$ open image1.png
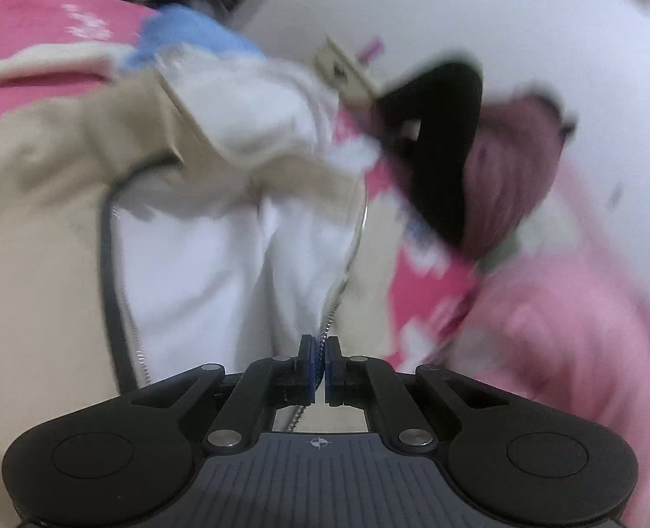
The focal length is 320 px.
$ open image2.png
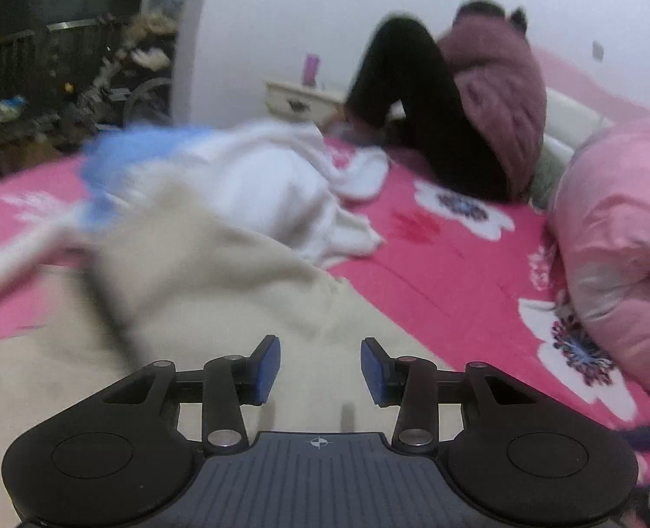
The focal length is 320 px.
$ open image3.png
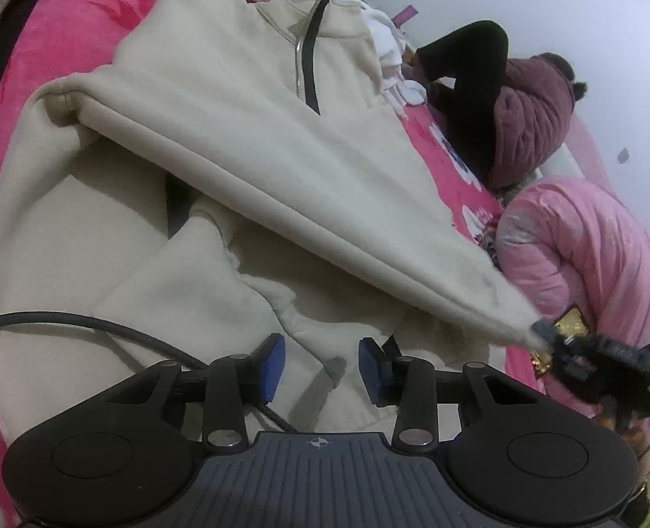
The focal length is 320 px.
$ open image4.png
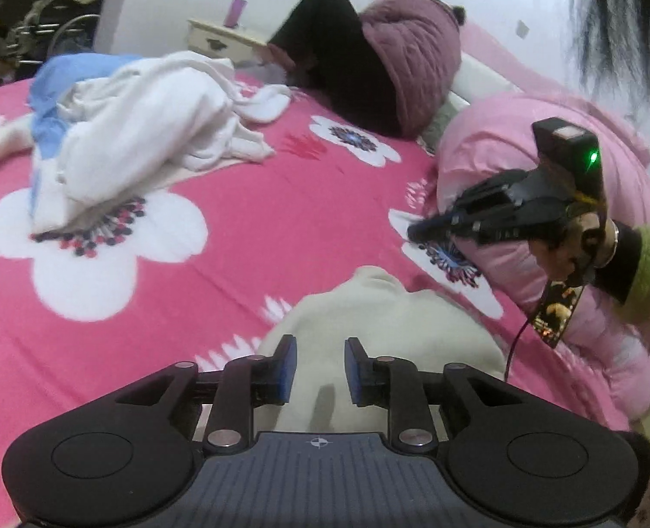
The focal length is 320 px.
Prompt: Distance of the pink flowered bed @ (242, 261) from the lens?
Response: ~287 millimeters

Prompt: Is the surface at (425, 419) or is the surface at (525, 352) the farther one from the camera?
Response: The surface at (525, 352)

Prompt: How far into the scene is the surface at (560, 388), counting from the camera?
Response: ~358 millimeters

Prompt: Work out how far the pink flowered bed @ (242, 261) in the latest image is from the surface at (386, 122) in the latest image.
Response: ~752 millimeters

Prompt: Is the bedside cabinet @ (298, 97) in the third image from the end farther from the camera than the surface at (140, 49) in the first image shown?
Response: Yep

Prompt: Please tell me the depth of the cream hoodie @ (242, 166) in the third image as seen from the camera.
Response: ~141 millimeters

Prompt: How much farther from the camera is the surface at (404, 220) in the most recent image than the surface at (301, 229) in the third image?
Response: 349 millimeters

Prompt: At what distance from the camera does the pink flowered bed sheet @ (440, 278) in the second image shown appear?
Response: ~377 millimeters

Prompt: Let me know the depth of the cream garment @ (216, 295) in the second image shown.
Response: ~203 millimeters

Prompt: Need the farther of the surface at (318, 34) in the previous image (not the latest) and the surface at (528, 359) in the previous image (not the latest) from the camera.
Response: The surface at (528, 359) in the previous image (not the latest)

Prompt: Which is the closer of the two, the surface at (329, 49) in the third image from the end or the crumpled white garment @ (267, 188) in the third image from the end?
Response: The crumpled white garment @ (267, 188) in the third image from the end

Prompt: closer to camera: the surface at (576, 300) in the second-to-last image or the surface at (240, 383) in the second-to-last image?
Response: The surface at (240, 383) in the second-to-last image

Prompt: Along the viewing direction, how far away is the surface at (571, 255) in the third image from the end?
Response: ~348 millimeters

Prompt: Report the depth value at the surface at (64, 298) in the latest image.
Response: ~179 millimeters

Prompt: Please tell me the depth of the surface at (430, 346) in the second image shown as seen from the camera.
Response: ~278 millimeters

